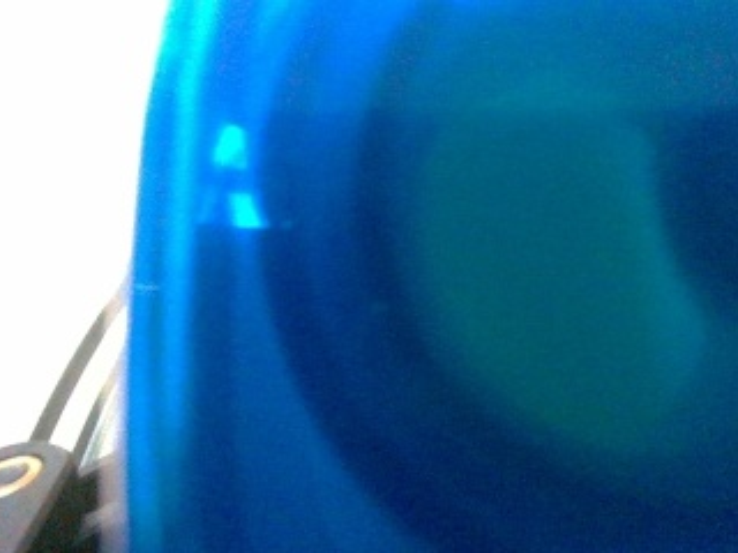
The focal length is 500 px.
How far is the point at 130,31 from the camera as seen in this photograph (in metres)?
0.242

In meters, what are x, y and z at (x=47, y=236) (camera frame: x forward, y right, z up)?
(0.218, -0.137, 0.017)

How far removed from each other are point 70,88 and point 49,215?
2.48 inches

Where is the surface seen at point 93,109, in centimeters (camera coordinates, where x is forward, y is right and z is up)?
(23.3, -12.6, 7.7)

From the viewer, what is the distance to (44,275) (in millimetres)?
214

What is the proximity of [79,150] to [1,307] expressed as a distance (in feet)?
0.245

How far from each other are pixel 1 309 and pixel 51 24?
0.140 m

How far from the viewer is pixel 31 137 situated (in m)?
0.231

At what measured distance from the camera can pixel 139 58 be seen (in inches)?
9.34

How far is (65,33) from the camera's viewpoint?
24.4cm

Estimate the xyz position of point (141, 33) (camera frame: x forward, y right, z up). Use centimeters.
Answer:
(24.1, -10.8, 11.6)

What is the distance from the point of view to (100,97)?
23.4 cm

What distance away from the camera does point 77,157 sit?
22.7 cm

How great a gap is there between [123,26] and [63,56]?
3.1cm

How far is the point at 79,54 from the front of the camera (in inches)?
9.48

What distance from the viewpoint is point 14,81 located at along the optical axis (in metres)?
0.239
